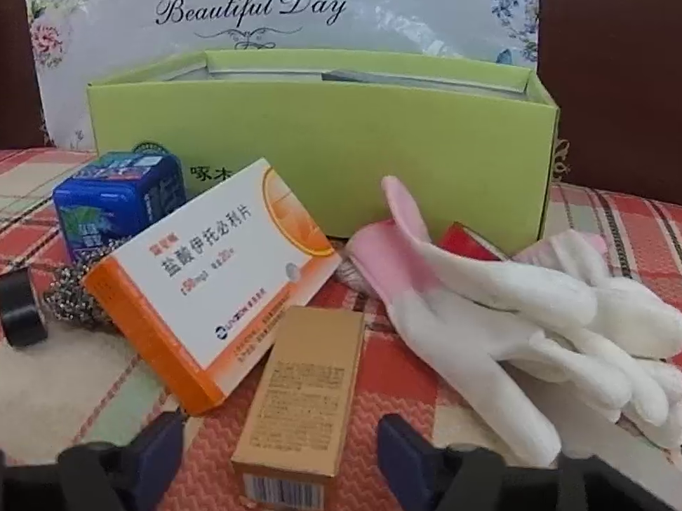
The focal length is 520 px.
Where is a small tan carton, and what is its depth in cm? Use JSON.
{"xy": [304, 394], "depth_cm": 16.6}
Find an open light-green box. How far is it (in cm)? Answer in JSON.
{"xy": [319, 149], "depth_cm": 26.6}
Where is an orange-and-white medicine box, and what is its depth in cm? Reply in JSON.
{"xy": [215, 290], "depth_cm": 19.6}
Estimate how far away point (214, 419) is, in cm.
18.8
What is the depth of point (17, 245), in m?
0.314
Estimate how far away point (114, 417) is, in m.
0.189
